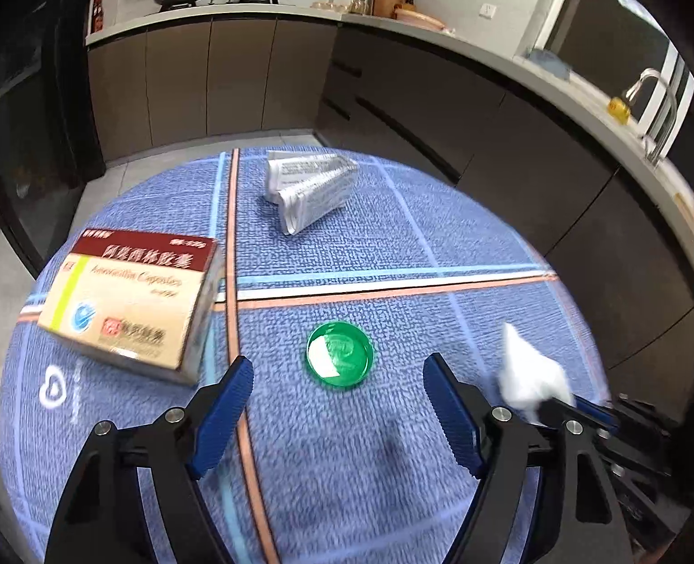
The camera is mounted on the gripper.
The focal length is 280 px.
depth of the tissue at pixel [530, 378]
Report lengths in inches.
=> about 4 inches
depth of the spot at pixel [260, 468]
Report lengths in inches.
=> about 4 inches
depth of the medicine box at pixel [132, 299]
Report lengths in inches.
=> about 4 inches
